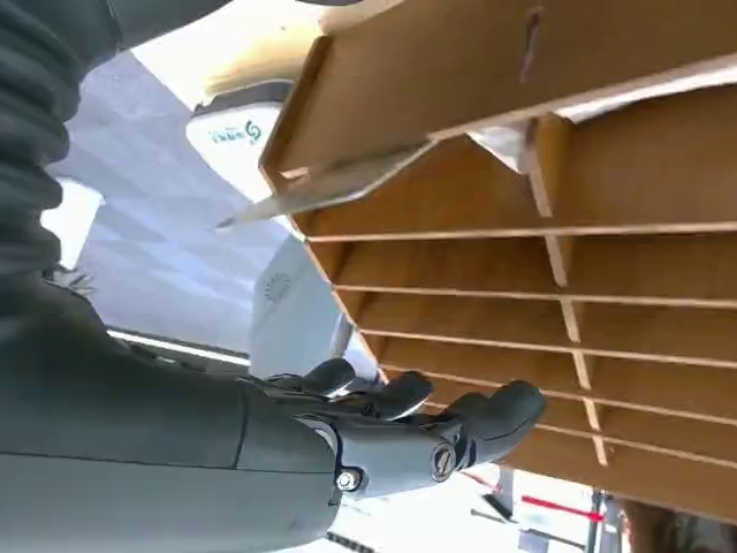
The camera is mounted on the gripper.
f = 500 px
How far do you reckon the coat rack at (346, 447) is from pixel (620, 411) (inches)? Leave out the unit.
not in frame
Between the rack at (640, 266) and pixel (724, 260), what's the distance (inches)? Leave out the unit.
0.9
